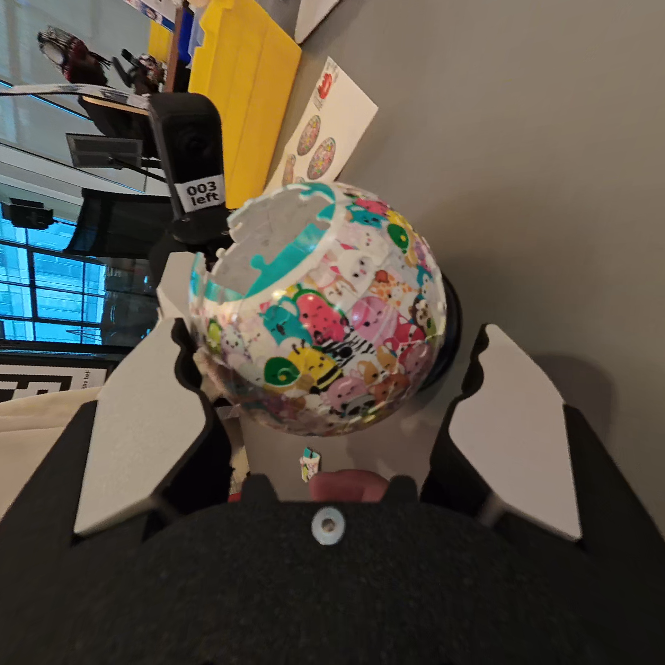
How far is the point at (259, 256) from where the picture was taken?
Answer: around 10.2 cm
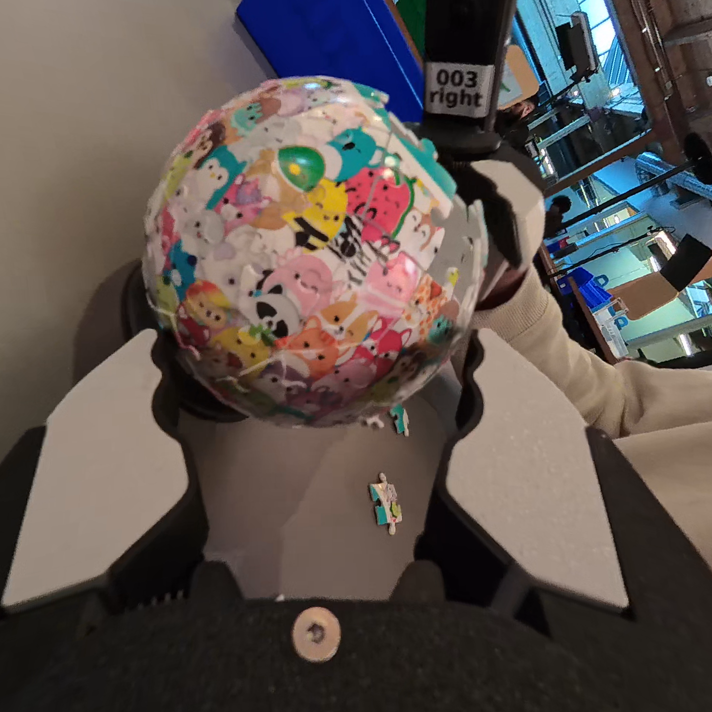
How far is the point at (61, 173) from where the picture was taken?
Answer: around 15.9 cm
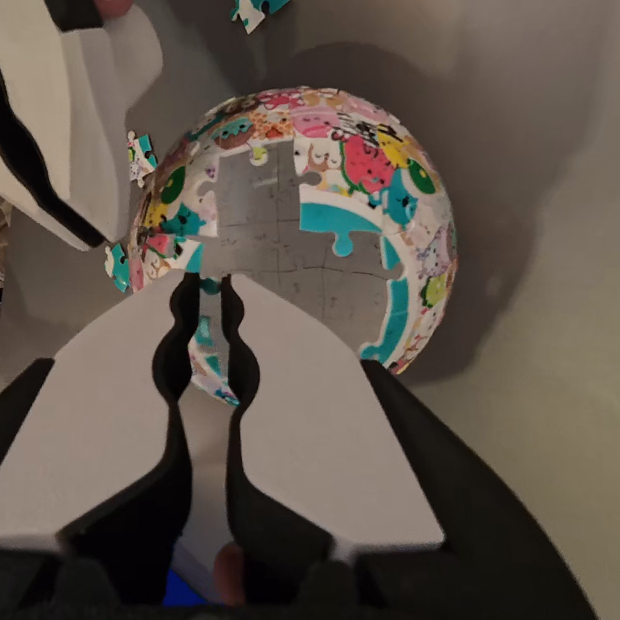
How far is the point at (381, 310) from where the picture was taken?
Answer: around 15.4 cm
